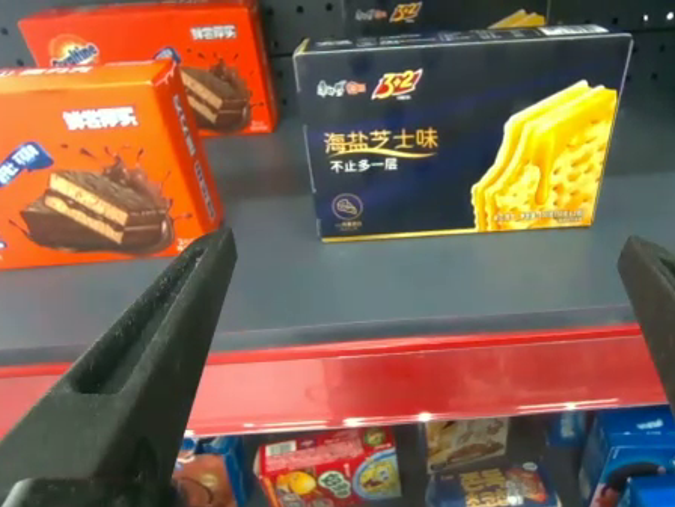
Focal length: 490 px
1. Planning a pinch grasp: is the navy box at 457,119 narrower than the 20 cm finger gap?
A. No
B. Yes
B
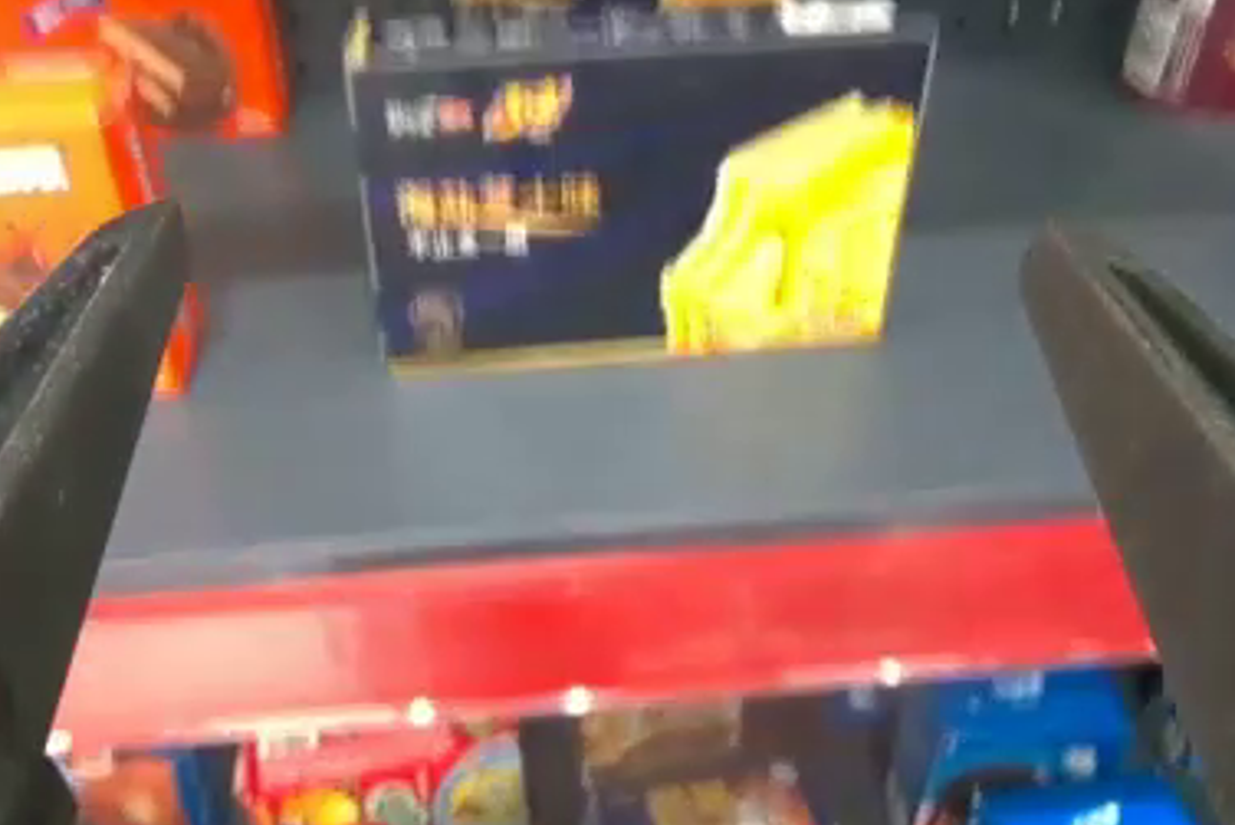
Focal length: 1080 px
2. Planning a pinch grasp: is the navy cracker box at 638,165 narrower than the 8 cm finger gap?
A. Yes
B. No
B
